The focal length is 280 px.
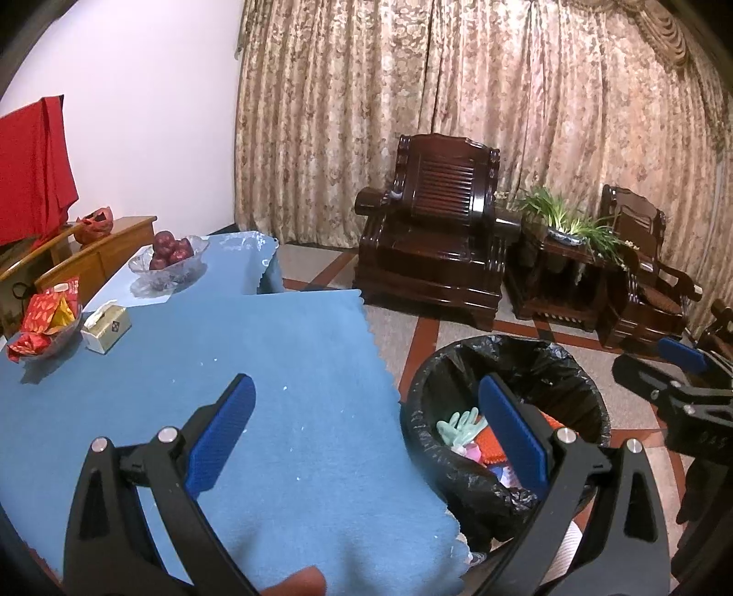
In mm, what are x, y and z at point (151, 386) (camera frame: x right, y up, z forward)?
(-380, -150, 371)

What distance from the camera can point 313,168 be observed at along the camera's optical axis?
2.15m

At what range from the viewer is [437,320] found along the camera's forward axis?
1513 mm

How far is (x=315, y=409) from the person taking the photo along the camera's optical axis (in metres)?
0.39

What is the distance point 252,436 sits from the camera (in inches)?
13.05

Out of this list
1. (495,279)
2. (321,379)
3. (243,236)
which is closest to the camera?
(321,379)

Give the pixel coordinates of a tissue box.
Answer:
(106,328)

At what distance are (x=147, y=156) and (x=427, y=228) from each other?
2.06 meters

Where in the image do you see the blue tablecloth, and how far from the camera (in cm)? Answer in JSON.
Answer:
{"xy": [274, 366], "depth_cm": 45.3}

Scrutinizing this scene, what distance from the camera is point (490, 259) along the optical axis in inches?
52.23

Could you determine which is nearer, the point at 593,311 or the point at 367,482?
the point at 367,482

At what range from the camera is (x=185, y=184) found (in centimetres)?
175.7

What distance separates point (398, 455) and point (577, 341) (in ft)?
5.34

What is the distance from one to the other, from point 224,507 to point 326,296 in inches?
19.11

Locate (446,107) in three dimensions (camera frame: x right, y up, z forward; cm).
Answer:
(56.2, 138.0, 161.0)

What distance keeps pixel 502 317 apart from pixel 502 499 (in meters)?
1.52

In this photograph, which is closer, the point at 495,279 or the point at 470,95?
the point at 495,279

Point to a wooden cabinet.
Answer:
(106,247)

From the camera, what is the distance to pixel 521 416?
0.08 m

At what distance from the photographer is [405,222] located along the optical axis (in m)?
1.87

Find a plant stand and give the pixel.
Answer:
(563,256)
